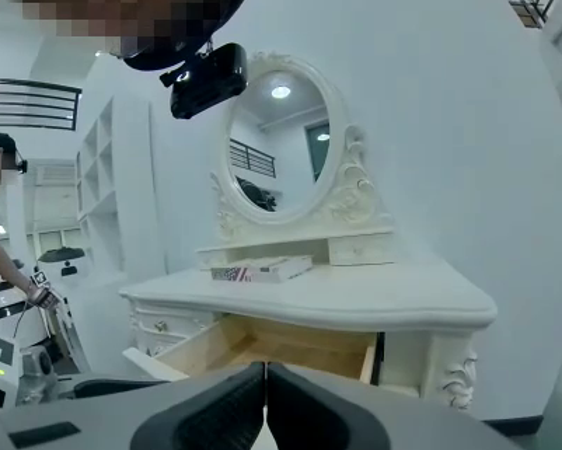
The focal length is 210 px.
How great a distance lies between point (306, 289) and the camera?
382 millimetres

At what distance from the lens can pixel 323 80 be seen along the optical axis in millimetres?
696

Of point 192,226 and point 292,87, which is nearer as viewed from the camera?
point 292,87

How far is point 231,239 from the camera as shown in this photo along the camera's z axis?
883 mm

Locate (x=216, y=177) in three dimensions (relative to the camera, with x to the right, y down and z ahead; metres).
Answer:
(-0.282, -0.216, 0.914)

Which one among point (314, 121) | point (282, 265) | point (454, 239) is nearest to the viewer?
point (282, 265)

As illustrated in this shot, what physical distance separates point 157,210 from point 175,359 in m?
1.115

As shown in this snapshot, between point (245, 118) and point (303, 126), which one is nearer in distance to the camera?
point (303, 126)

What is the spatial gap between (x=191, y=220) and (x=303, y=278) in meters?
0.796

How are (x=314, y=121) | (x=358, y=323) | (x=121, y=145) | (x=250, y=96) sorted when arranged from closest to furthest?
(x=358, y=323) → (x=314, y=121) → (x=250, y=96) → (x=121, y=145)

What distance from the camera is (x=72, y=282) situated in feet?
4.984

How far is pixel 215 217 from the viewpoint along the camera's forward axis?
0.969m

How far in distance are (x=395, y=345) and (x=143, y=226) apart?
129.7cm

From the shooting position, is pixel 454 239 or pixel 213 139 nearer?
pixel 454 239

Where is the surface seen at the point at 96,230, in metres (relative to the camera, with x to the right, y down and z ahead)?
(-1.461, -0.007, 1.340)

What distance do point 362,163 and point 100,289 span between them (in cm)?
128.2

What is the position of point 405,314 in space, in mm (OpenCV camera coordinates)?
(158, 106, 229)

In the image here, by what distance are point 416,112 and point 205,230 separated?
0.984 m

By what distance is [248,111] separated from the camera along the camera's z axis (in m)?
0.887

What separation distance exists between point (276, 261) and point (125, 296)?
0.538 m

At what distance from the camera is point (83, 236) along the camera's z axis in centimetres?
141.3

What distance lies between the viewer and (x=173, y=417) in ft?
0.137

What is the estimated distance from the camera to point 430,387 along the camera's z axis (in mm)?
219
